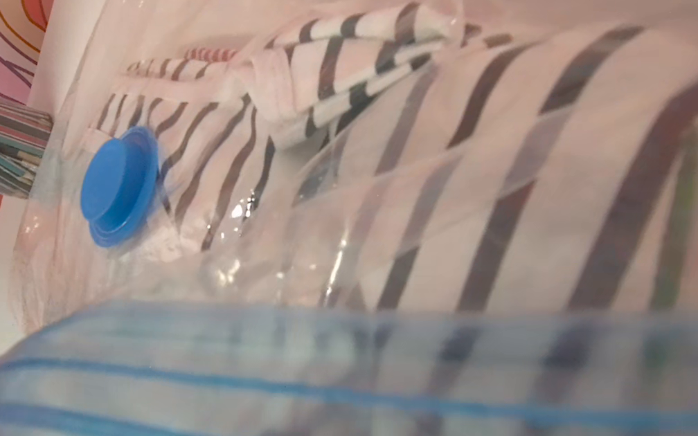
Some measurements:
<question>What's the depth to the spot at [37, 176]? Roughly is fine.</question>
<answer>about 40 cm</answer>
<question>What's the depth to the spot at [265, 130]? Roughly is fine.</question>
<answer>about 16 cm</answer>
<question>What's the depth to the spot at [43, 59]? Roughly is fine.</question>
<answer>about 46 cm</answer>
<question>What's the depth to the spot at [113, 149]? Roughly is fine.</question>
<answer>about 20 cm</answer>
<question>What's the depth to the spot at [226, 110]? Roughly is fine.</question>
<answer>about 18 cm</answer>
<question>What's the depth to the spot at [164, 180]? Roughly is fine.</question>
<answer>about 19 cm</answer>
